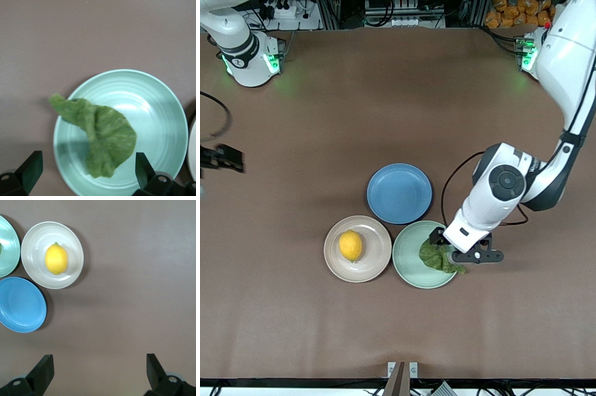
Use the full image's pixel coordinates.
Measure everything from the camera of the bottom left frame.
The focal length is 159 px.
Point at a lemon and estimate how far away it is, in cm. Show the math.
Position in the image: (56, 259)
Edge pixels: (56, 242), (56, 274)
Apparent size = 274 - 242 = 32 px
True size: about 9.3 cm
Depth = focal length * true size / apparent size = 159 * 9.3 / 32 = 46.2 cm
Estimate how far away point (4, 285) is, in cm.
53.3
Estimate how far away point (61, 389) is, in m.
0.633
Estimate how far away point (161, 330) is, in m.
0.523
